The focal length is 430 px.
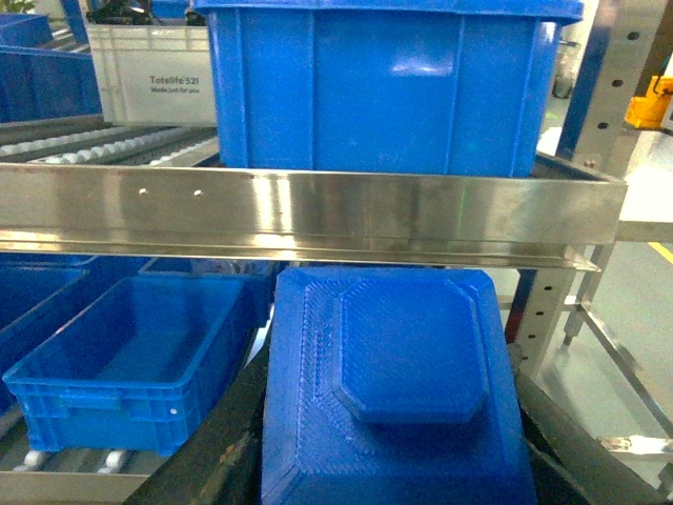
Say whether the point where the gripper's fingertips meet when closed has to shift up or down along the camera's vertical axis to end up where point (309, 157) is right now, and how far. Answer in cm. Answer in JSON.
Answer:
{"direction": "up", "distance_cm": 12.7}

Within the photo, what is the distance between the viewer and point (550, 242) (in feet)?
1.311

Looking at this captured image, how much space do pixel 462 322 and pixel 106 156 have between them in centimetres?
80.2

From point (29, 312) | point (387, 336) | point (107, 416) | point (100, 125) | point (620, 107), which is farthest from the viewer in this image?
point (100, 125)

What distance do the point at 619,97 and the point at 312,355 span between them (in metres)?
0.597

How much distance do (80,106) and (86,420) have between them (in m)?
0.846

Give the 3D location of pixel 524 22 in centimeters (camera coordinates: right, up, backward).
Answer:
(15.5, 21.2, -37.1)

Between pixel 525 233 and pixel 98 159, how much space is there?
0.669 metres

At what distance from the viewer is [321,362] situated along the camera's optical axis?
2.59 inches

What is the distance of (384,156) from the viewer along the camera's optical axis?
0.422 meters

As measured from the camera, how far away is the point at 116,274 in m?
1.250

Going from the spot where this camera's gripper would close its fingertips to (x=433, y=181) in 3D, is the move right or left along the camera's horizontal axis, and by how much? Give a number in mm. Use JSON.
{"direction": "right", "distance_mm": 65}

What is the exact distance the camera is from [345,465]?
0.198 feet

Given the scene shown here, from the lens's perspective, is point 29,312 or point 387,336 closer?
point 387,336

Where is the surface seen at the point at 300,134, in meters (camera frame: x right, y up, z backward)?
(-0.045, 0.125, -0.413)

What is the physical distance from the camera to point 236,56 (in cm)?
38.7

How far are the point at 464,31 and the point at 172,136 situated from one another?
75.2 cm

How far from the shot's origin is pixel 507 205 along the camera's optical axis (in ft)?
1.236

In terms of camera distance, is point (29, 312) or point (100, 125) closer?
point (29, 312)

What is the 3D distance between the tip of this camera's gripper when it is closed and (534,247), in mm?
344

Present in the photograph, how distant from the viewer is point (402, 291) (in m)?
0.071

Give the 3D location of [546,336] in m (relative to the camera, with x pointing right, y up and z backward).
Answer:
(0.351, -0.129, -0.748)

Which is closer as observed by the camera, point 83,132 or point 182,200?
point 182,200

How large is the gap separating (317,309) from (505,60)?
0.397 meters

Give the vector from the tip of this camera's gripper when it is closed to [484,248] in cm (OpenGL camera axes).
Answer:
(11.7, 3.6, -29.1)

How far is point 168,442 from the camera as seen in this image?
29.76 inches

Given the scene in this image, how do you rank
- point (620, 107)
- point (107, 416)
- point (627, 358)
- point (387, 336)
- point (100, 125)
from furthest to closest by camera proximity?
point (627, 358), point (100, 125), point (107, 416), point (620, 107), point (387, 336)
